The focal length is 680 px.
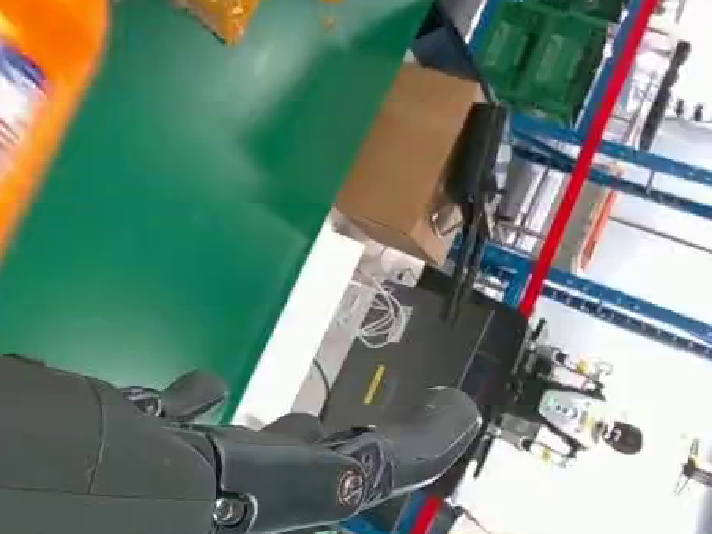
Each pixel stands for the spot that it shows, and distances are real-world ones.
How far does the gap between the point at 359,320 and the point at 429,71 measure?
400mm

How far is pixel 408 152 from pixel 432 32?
183mm

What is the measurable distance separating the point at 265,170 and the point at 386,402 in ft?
1.613

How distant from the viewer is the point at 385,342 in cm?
106.9

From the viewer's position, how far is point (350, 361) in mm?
1111

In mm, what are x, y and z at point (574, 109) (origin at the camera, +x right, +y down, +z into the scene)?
(772, -563, 2471)

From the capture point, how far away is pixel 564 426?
12.612ft

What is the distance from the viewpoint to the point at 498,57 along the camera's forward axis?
2.547m

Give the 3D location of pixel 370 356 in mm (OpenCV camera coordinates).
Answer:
(22, 143, 1093)

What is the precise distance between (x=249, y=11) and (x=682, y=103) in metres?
5.545

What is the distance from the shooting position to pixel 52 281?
468mm

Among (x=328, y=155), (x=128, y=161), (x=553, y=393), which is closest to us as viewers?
(x=128, y=161)

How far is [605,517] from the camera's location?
3895 millimetres

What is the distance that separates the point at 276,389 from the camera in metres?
0.841

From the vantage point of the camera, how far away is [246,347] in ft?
2.614

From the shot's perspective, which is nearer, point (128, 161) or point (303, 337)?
point (128, 161)

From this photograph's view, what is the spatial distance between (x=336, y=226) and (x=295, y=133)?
211 mm

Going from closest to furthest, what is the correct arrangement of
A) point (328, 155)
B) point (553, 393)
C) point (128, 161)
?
point (128, 161)
point (328, 155)
point (553, 393)

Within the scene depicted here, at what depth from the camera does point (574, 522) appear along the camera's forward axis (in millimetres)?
3912

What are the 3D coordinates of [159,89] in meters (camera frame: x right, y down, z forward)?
(-0.148, -0.134, 0.504)

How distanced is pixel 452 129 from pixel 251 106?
0.967 feet

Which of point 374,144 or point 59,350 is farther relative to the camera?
point 374,144

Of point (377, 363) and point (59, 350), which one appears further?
point (377, 363)
